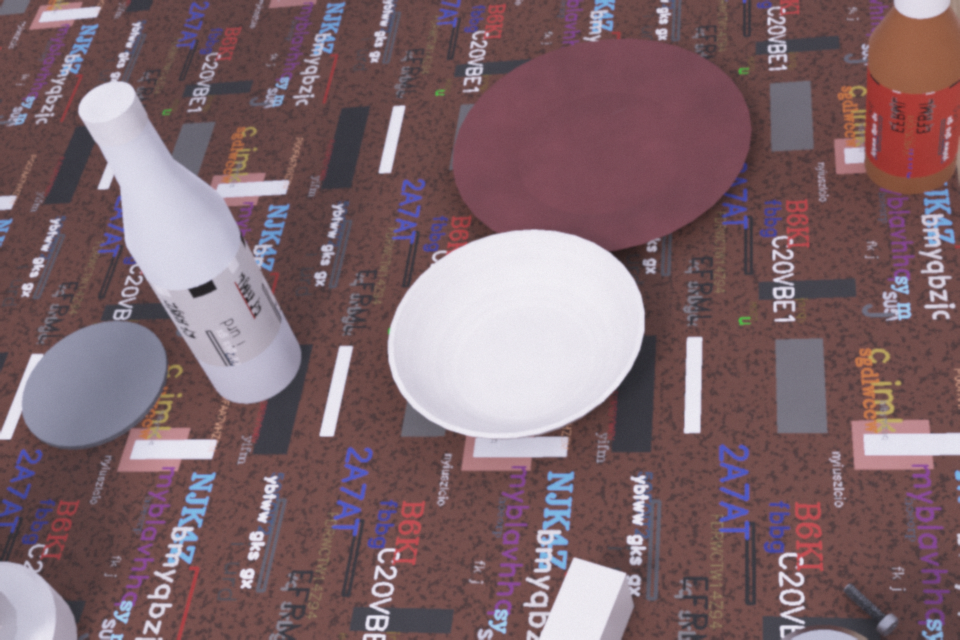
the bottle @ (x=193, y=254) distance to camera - 72.2cm
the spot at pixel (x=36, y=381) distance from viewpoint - 87.1cm
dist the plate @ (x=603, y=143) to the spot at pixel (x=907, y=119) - 20.9cm
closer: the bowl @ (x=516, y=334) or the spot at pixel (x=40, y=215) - the bowl @ (x=516, y=334)
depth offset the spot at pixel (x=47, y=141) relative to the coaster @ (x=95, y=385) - 17.3cm
